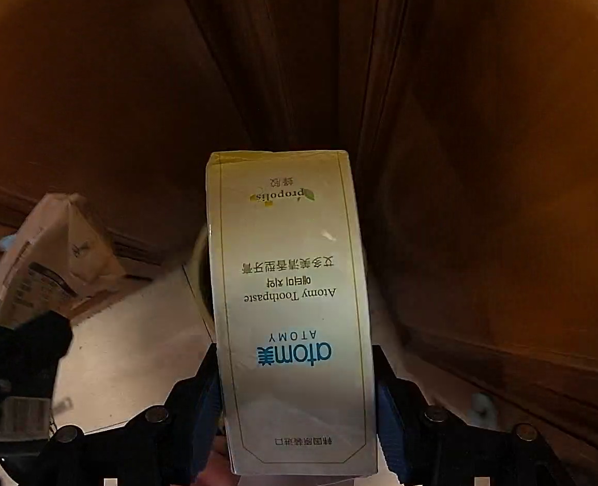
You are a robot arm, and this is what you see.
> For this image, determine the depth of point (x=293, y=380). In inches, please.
about 3.8 inches
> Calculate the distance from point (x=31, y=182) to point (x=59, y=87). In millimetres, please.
about 117 millimetres
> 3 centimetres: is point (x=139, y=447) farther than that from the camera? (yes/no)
yes
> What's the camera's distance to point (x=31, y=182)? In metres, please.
about 0.227 metres
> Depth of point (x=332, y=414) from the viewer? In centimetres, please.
about 9.3 centimetres
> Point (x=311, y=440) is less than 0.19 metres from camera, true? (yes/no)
yes
